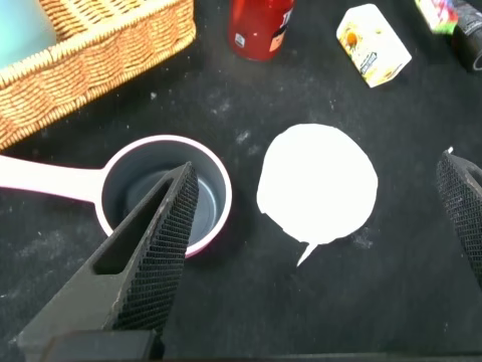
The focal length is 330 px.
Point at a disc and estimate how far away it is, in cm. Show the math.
Pixel: (317, 186)
Edges: (279, 134), (349, 235)
Span in pixels = √((349 - 279)² + (235 - 134)²) = 123 px
Real span ≈ 10.4 cm
Depth = focal length × real span / span in pixels = 330 × 10.4 / 123 = 27.9 cm
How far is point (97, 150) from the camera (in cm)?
26.8
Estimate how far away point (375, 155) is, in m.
0.343
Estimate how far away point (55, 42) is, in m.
0.254
